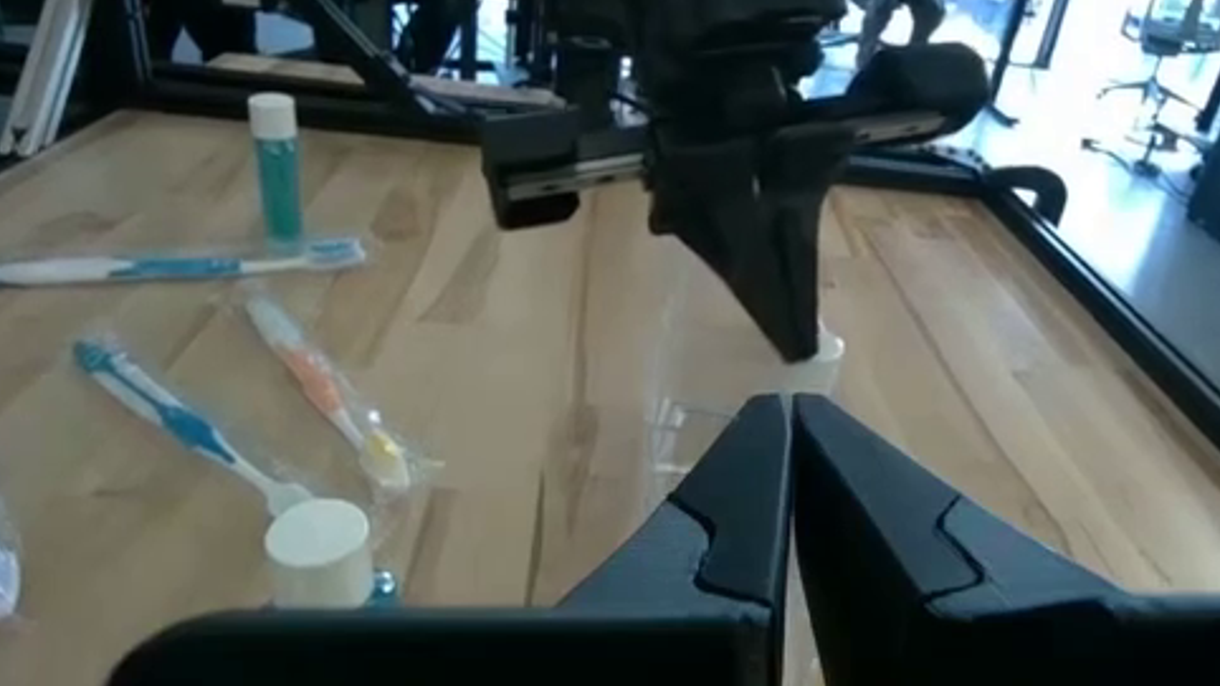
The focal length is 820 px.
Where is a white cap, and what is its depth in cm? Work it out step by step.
Location: (320, 560)
Edge pixels: (267, 553), (370, 553)
Span in pixels = 370 - 267 = 103 px
Real span ≈ 2.2 cm
Depth = focal length * real span / span in pixels = 820 * 2.2 / 103 = 17.5 cm
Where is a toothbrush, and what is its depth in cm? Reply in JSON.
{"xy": [117, 375], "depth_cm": 35.9}
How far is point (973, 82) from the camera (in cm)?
30.1
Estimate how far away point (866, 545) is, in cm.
7.2
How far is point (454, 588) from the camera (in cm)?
29.4
